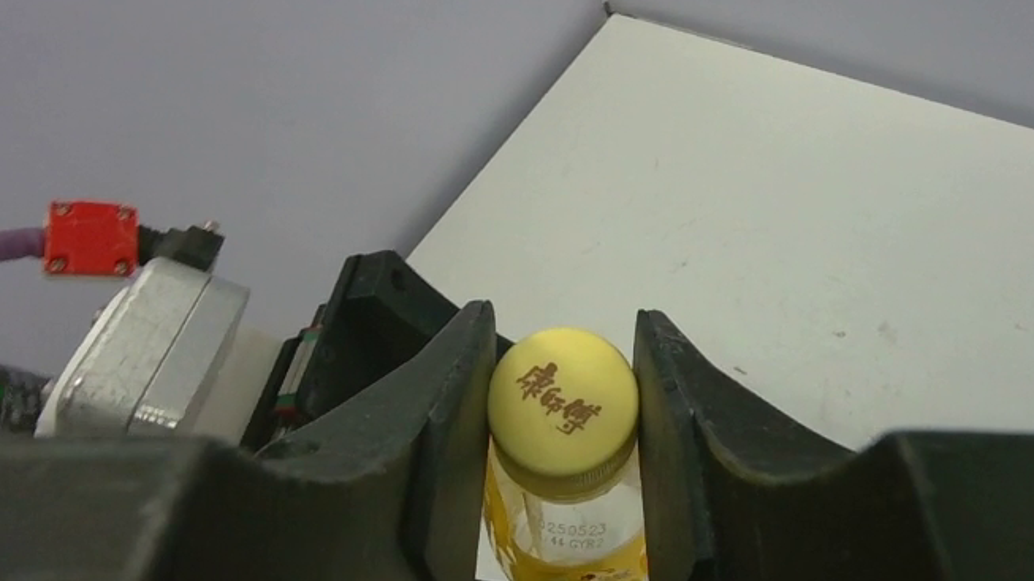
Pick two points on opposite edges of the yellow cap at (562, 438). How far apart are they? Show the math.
Real size: about 3.2 cm
Edges: (562, 328), (562, 499)
Size in pixels = 499 - 328 = 171 px
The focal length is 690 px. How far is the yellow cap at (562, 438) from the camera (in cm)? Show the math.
Depth = focal length * real size / size in pixels = 690 * 3.2 / 171 = 12.9 cm
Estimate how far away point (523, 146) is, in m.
0.83
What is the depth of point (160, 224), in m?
0.57
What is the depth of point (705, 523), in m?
0.07
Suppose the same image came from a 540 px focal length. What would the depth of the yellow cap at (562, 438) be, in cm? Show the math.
Depth = focal length * real size / size in pixels = 540 * 3.2 / 171 = 10.1 cm
